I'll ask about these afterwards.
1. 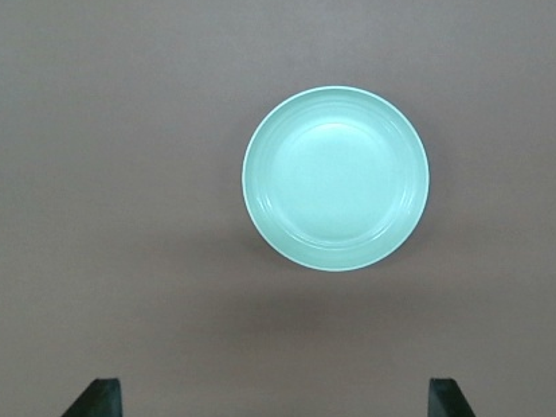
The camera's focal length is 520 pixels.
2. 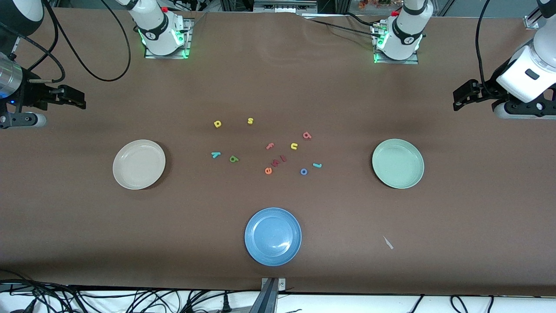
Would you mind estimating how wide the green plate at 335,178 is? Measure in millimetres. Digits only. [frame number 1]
197
